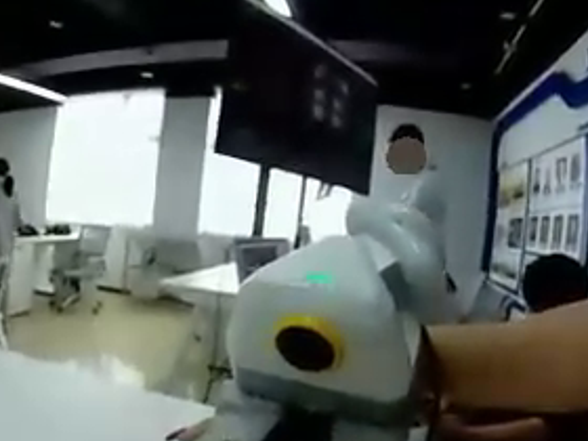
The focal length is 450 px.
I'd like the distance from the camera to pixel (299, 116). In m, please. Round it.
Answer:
1.0 m.
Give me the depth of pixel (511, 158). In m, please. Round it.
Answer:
3.8 m.
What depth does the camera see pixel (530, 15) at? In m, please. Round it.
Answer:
2.6 m.
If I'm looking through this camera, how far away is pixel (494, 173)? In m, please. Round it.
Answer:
4.4 m.
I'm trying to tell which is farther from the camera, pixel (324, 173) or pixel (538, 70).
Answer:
Pixel (538, 70).
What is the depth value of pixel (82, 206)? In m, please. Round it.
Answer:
5.3 m.
